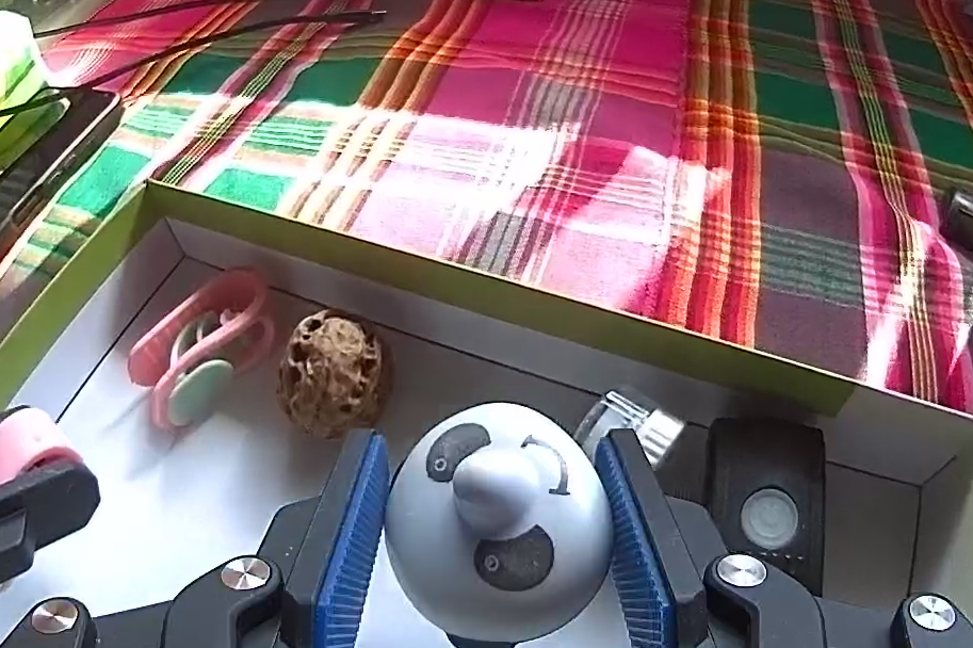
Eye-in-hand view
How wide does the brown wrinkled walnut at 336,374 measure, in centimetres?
2.5
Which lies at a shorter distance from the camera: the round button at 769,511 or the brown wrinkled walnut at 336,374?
round button
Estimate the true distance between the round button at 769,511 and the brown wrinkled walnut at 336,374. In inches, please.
3.9
